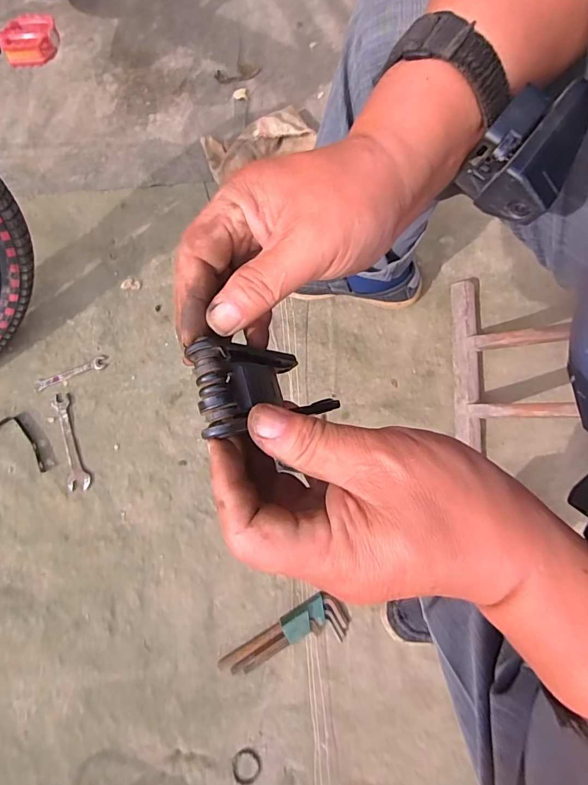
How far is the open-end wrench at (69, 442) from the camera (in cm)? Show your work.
Opposite edges: (63, 393), (83, 492)
Actual size parallel to the image plane ≈ 15.7 cm
Apparent size = √((83 − 63)² + (492 − 393)²) = 101 px
Focal length ≈ 420 px
Distance = focal length × actual size ÷ apparent size = 420 × 15.7 ÷ 101 = 65.3 cm
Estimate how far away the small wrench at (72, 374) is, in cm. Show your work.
Opposite edges: (35, 389), (109, 359)
Actual size parallel to the image plane ≈ 12.9 cm
Apparent size = √((109 − 35)² + (389 − 359)²) = 80 px
Distance = focal length × actual size ÷ apparent size = 420 × 12.9 ÷ 80 = 67.7 cm
